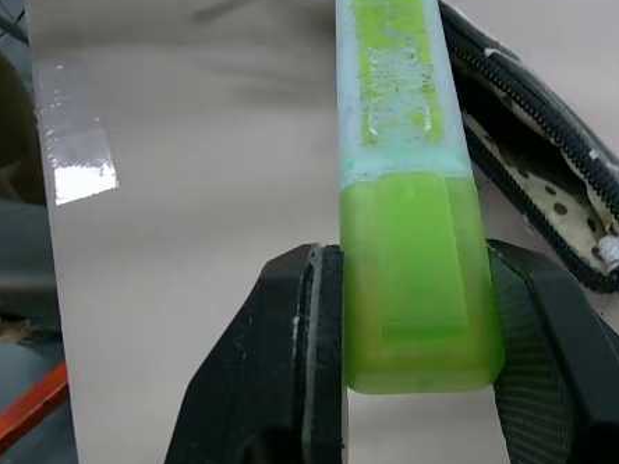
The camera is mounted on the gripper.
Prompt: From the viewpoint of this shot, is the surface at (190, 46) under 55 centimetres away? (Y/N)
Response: Y

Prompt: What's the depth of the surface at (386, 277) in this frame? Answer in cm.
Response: 8.3 centimetres

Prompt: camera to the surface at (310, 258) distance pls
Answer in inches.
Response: 3.4 inches

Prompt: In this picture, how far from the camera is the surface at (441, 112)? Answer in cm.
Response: 10.5 centimetres

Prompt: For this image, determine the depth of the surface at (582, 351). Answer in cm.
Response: 6.3 centimetres

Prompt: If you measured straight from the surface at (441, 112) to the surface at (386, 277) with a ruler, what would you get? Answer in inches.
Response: 1.6 inches

